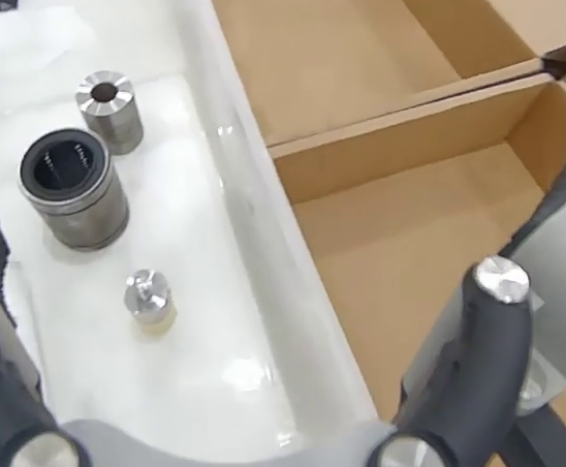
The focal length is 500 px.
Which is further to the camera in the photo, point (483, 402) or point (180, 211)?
point (180, 211)

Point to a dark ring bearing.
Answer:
[73,189]

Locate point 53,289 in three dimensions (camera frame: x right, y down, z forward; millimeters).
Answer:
(-144, 35, 310)

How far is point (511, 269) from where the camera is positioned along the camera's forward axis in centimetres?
9.0

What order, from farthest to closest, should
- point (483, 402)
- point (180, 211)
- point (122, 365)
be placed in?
point (180, 211) → point (122, 365) → point (483, 402)

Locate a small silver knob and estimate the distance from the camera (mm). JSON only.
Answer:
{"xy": [150, 298], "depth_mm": 287}

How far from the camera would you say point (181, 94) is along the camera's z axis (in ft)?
1.22

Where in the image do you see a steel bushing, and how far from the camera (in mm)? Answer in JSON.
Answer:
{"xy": [105, 113], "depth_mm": 304}

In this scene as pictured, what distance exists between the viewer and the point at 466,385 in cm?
7.7

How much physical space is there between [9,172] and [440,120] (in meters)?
0.30

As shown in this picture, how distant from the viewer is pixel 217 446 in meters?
0.29

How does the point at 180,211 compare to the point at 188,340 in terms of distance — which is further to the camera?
the point at 180,211

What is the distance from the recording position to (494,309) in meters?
0.09

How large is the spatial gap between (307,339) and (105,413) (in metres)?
0.13

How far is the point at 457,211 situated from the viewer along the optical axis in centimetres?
35.1

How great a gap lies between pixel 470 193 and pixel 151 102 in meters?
0.25

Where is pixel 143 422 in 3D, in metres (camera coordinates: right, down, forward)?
(-0.078, 0.102, 0.290)

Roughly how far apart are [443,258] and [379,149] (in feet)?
0.28

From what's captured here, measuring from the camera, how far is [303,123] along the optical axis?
369 millimetres

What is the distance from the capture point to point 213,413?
0.968ft
